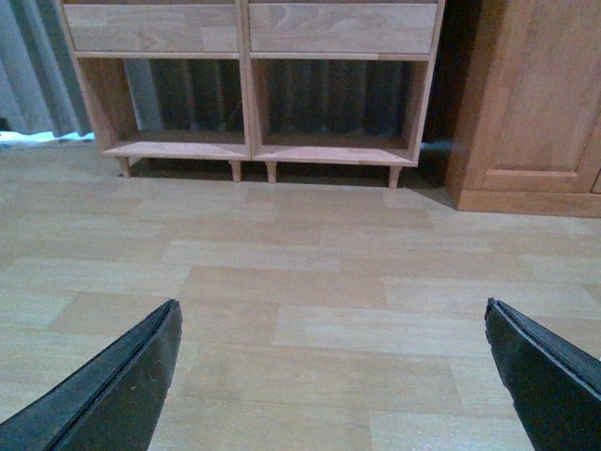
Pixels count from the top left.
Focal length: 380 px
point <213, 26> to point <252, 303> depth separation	25.3 centimeters
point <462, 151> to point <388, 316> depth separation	37.0 centimeters
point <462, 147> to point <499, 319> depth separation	109.1 centimeters
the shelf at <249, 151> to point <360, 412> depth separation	73.3 centimeters
